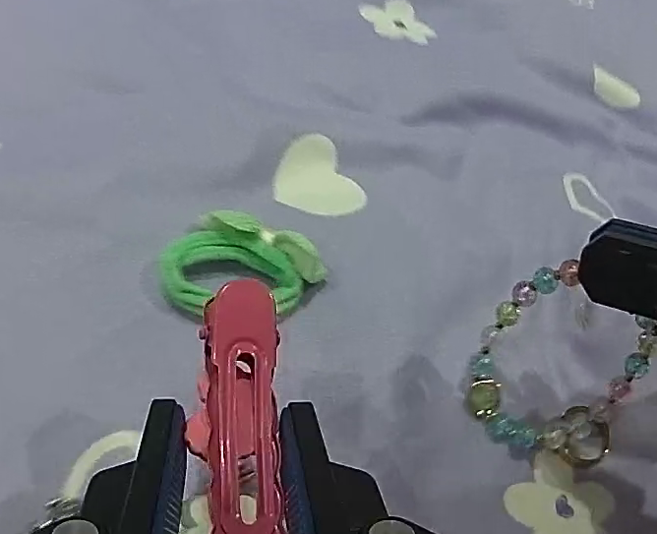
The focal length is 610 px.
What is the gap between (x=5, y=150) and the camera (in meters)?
0.200

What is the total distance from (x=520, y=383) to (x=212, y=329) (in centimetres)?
12.6

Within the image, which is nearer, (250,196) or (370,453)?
(370,453)

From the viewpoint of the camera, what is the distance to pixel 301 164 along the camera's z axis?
0.239 m

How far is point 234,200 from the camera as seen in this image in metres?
0.219

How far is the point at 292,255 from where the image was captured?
0.202 meters

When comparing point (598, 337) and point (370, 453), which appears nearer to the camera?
point (370, 453)

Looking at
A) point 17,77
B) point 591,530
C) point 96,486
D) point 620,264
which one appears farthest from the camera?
point 17,77

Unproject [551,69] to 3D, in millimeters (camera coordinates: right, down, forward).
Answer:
(141, -120, 346)

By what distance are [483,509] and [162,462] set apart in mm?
118

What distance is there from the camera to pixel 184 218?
20.7 cm

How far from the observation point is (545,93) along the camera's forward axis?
328 millimetres

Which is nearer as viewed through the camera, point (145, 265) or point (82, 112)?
point (145, 265)

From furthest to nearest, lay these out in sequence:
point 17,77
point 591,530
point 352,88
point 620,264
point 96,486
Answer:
point 352,88 > point 17,77 > point 591,530 > point 620,264 > point 96,486

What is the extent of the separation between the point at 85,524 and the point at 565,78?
0.360 m

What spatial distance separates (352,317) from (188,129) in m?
0.098

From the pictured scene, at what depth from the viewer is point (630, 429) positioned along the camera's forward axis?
0.203m

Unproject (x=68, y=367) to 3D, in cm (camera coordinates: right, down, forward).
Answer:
(-7.6, 3.0, 16.5)

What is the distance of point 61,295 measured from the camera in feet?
0.580

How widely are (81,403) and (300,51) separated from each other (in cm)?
19.6

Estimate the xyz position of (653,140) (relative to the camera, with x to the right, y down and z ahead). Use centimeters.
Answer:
(21.2, -7.9, 34.6)

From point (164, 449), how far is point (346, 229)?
0.142 metres

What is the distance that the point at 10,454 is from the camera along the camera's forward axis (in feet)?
0.473
